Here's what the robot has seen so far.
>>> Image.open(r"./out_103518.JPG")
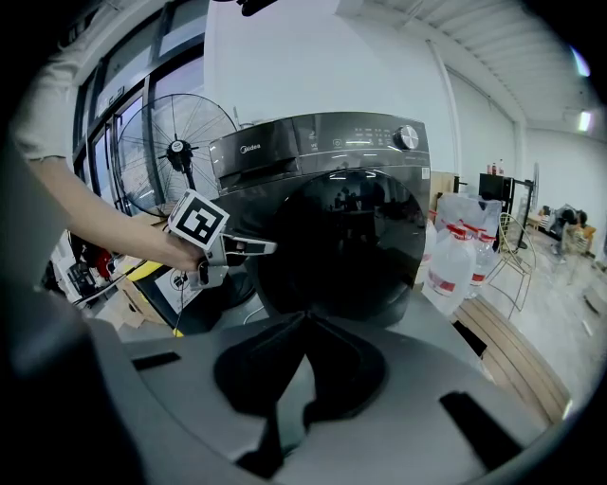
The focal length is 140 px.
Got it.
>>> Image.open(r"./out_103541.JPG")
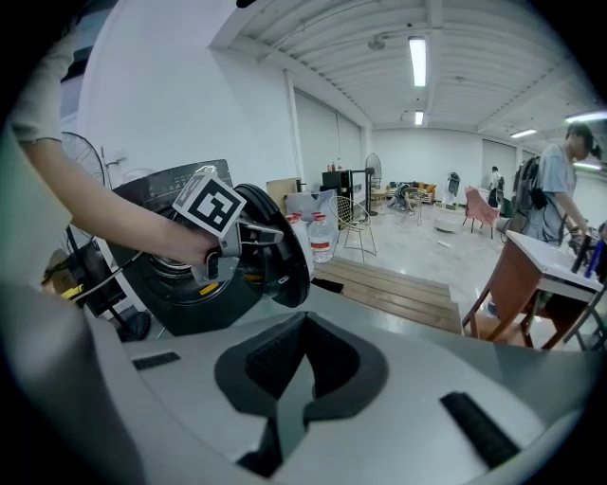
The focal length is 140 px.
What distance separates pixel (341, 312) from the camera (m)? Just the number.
0.767
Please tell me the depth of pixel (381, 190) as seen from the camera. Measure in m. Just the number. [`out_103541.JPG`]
4.077
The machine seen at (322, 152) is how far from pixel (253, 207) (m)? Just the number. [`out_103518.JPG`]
0.201
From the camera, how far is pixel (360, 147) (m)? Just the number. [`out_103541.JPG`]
4.280
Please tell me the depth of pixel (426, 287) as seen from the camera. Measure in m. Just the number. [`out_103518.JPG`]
0.738
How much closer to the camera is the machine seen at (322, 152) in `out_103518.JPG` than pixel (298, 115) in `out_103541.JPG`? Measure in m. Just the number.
1.650
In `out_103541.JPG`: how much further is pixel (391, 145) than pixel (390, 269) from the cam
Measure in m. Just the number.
2.706
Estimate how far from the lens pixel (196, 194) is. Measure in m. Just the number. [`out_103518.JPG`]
0.162
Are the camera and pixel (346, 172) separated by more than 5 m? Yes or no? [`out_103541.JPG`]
No
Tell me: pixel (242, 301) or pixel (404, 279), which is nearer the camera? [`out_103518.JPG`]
pixel (404, 279)
